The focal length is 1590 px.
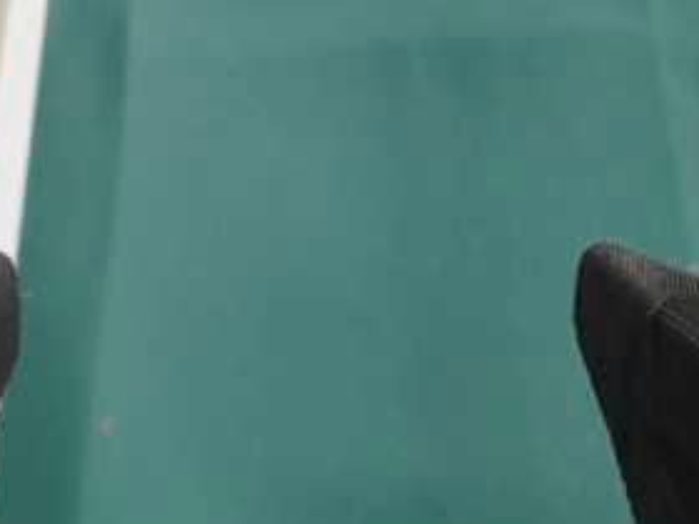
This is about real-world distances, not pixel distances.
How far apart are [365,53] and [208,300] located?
0.294 feet

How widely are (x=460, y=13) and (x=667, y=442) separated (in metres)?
0.318

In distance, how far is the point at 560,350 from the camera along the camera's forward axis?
382 mm

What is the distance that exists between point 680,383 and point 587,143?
29.3 cm

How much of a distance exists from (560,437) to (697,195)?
79 millimetres

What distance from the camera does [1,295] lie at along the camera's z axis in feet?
0.520

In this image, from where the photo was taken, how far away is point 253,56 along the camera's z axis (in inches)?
17.20

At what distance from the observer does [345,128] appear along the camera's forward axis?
42.2cm

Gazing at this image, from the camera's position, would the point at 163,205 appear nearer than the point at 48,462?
No

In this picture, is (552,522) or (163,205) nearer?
(552,522)

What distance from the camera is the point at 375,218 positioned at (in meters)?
0.405

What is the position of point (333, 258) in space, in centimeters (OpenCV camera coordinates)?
(-0.4, -0.1, 39.8)

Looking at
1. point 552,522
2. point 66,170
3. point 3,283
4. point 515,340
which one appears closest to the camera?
point 3,283

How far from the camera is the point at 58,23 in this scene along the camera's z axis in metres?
0.445

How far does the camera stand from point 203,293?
0.393 meters

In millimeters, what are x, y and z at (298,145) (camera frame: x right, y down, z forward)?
(-13, -31, 418)

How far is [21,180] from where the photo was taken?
0.363m

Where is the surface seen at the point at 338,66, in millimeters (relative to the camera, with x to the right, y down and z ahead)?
(-3, -54, 434)

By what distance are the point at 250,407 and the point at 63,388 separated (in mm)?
45

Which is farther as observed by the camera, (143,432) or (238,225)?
(238,225)

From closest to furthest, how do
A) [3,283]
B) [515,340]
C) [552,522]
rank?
[3,283] < [552,522] < [515,340]

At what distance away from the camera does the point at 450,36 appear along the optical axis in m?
0.439

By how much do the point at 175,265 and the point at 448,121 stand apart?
0.274 ft
